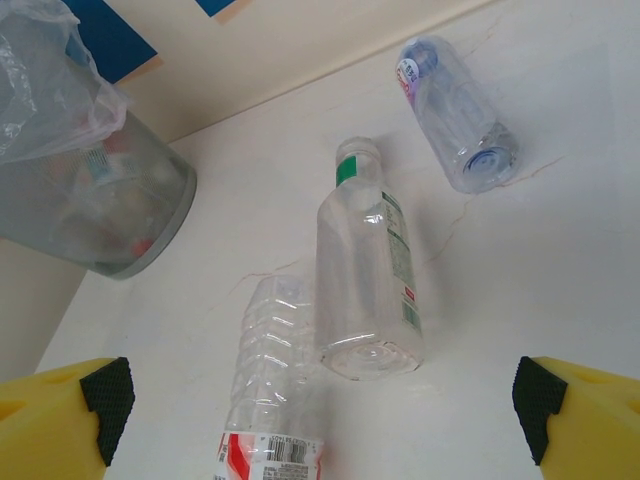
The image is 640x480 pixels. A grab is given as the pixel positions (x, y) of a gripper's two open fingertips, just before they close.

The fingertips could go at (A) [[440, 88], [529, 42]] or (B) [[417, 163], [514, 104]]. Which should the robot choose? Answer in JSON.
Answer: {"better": "B", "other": "finger_hits_object"}

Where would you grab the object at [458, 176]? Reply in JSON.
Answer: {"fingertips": [[408, 129], [490, 81]]}

